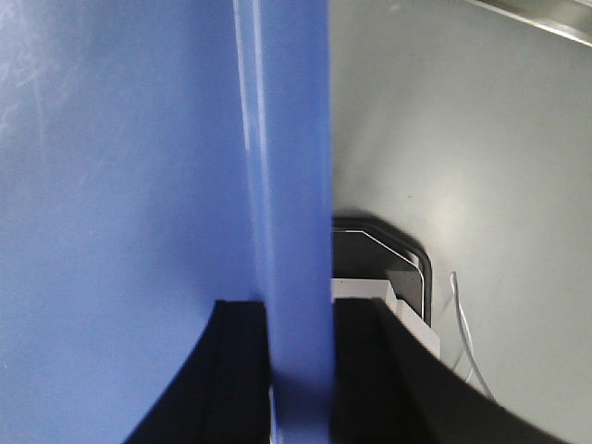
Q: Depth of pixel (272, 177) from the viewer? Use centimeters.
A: I'd say 9.1 centimeters.
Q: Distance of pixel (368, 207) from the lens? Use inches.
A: The camera is 37.9 inches from pixel (368, 207).
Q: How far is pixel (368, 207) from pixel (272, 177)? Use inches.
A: Roughly 34.9 inches.
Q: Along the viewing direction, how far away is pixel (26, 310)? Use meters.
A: 0.169 meters from the camera.
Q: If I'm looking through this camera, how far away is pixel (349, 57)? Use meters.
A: Approximately 1.137 meters.
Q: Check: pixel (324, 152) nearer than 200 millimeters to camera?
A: yep
